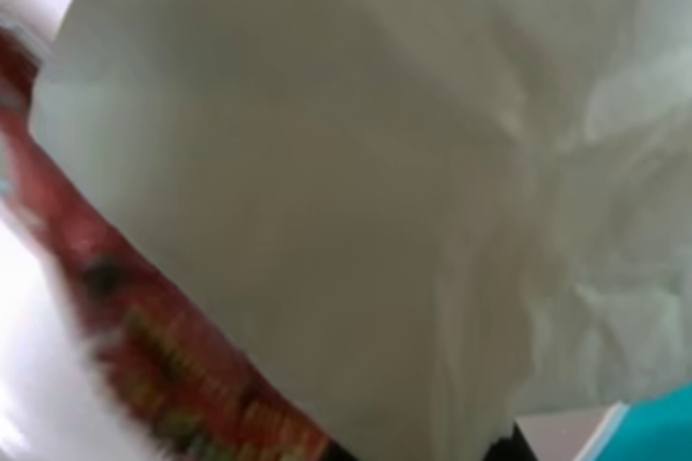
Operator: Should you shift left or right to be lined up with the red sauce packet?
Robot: That's left.
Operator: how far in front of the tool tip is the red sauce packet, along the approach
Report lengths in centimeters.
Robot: Approx. 3.1 centimetres.
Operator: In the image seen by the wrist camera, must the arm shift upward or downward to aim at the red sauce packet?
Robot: I'd say down.
